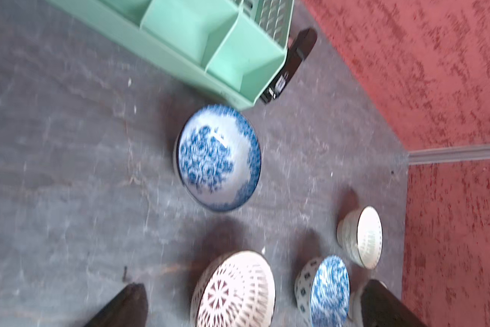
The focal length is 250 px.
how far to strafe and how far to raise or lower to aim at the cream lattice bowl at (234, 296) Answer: Left by 0.024 m, down by 0.221 m
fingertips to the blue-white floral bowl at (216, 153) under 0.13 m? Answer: Nope
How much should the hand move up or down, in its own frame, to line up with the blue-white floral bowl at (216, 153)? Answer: Down by 0.070 m
